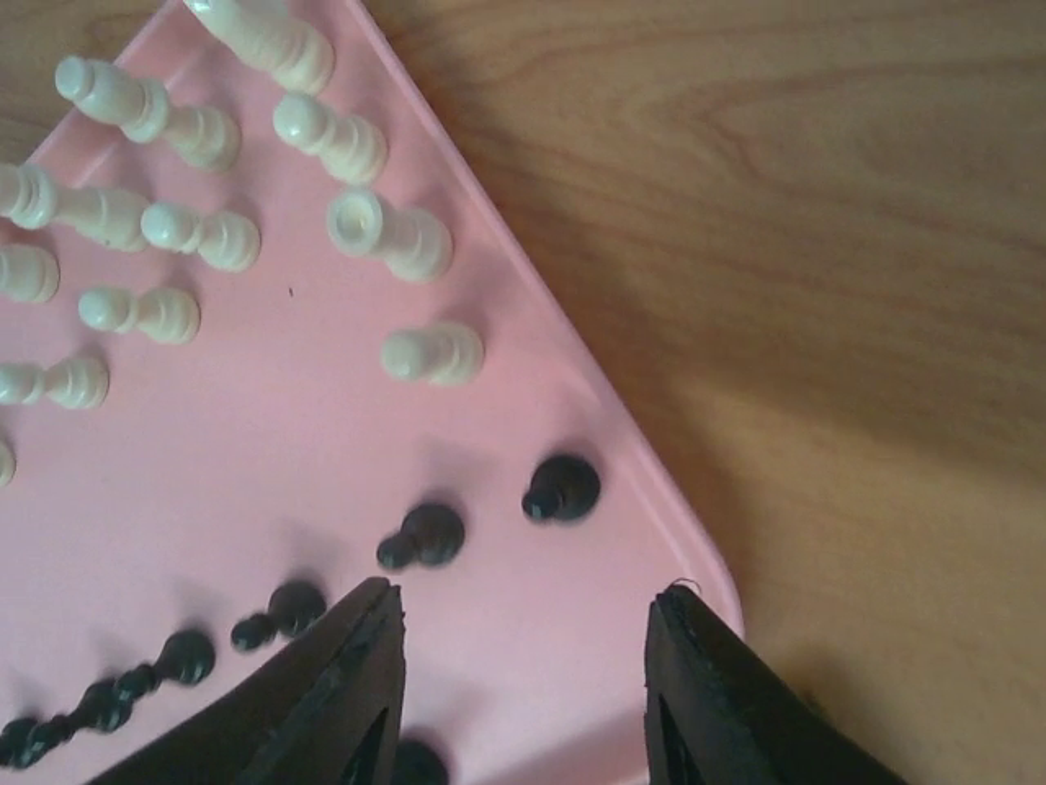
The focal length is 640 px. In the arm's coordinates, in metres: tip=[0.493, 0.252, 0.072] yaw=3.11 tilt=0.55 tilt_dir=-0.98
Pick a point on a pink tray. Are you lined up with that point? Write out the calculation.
Pink tray: pixel (249, 457)
Going straight down, the gripper lands at: (607, 541)
Error right in the picture: about -0.099 m
Error up in the picture: about 0.014 m
Picture right, in the arm's axes = (cos(yaw), sin(yaw)) = (cos(3.11), sin(3.11)) = (-1.000, 0.032)
Picture up, in the arm's axes = (-sin(yaw), cos(yaw)) = (-0.032, -1.000)
Move = error right * picture right + error up * picture up = -0.099 * (-1.000, 0.032) + 0.014 * (-0.032, -1.000) = (0.099, -0.017) m
Goal = tip + move = (0.493, 0.252) + (0.099, -0.017) = (0.592, 0.235) m
Distance to move = sqrt(0.099^2 + (-0.017)^2) = 0.100 m
Lined up (within 0.02 m)? 0.100 >= 0.02, so no
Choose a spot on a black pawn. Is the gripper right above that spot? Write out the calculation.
Black pawn: pixel (430, 538)
Going straight down, the gripper lands at: (607, 541)
Error right in the picture: about -0.038 m
Error up in the picture: about -0.001 m
Picture right, in the arm's axes = (cos(yaw), sin(yaw)) = (cos(3.11), sin(3.11)) = (-1.000, 0.032)
Picture up, in the arm's axes = (-sin(yaw), cos(yaw)) = (-0.032, -1.000)
Move = error right * picture right + error up * picture up = -0.038 * (-1.000, 0.032) + (-0.001) * (-0.032, -1.000) = (0.038, 0.000) m
Goal = tip + move = (0.493, 0.252) + (0.038, 0.000) = (0.531, 0.252) m
Distance to move = sqrt(0.038^2 + 0.000^2) = 0.038 m
Lined up (within 0.02 m)? 0.038 >= 0.02, so no
